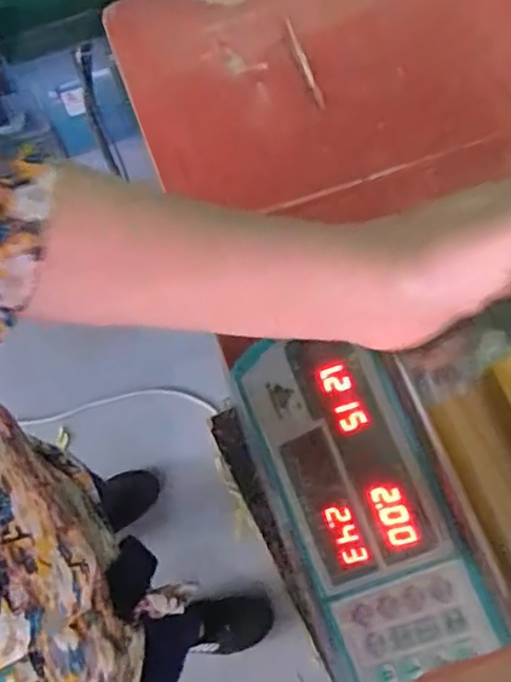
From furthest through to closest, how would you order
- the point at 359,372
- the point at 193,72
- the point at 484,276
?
the point at 193,72, the point at 359,372, the point at 484,276

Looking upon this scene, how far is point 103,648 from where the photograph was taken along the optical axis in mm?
318

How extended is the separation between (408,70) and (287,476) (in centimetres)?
34.9

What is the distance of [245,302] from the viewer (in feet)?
0.994

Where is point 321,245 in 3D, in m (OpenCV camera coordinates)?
(0.028, -0.038, 0.281)

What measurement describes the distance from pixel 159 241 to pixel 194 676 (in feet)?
3.602

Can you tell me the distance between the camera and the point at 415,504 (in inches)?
15.21

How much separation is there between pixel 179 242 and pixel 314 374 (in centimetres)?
15.9

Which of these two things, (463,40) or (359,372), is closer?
(359,372)

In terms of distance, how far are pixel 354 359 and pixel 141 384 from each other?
96.8 cm

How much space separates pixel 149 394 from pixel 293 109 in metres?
0.867

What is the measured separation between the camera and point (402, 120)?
55.6 cm

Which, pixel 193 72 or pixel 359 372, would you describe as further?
pixel 193 72

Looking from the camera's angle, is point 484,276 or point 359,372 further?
point 359,372

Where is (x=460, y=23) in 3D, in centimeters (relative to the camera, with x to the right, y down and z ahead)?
(17.1, -25.9, 57.5)

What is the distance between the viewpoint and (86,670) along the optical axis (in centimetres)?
29.1

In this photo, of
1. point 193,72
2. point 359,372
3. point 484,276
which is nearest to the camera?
point 484,276

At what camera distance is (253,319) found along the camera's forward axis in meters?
0.309

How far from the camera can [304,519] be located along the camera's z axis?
1.376 feet

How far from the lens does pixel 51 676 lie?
255mm

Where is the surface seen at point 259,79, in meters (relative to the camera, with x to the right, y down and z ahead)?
(0.005, -0.211, 0.569)

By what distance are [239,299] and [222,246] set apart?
0.025m

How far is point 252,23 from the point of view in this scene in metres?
0.574
